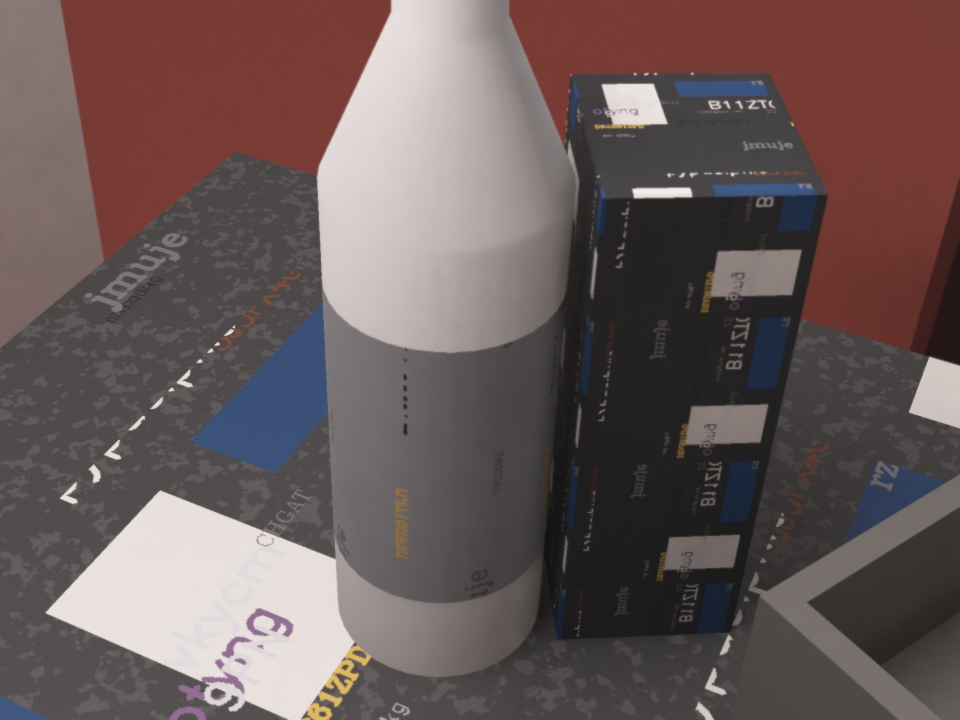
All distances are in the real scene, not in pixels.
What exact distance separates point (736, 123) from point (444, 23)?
0.108 meters

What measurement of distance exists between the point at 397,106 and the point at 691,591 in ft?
0.725

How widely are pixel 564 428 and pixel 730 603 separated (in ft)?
0.308

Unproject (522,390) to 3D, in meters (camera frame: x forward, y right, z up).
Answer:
(0.432, 0.013, -0.009)

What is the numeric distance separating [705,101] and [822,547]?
0.207m

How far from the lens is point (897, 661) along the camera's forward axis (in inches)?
20.28

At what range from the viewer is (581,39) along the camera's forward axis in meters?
2.876

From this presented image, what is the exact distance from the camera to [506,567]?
48.1cm

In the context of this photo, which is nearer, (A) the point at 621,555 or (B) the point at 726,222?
(B) the point at 726,222

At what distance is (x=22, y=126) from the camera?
788 mm

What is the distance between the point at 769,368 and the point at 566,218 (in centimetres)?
8.6

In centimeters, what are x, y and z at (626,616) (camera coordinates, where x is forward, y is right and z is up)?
(51.5, 5.3, -9.3)

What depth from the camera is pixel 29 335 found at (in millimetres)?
648

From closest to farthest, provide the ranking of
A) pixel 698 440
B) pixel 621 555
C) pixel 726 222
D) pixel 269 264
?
1. pixel 726 222
2. pixel 698 440
3. pixel 621 555
4. pixel 269 264

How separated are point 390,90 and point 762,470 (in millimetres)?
185

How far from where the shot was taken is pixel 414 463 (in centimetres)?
44.1

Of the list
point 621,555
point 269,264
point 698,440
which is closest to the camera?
point 698,440

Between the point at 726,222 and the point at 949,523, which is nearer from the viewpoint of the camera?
the point at 726,222

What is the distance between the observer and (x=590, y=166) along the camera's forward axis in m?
0.418

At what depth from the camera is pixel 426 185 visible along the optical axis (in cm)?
38.4

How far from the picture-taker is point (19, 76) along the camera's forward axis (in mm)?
773

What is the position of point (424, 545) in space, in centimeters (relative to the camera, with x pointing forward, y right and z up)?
(46.3, -1.8, -6.1)

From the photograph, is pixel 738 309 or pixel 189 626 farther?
pixel 189 626
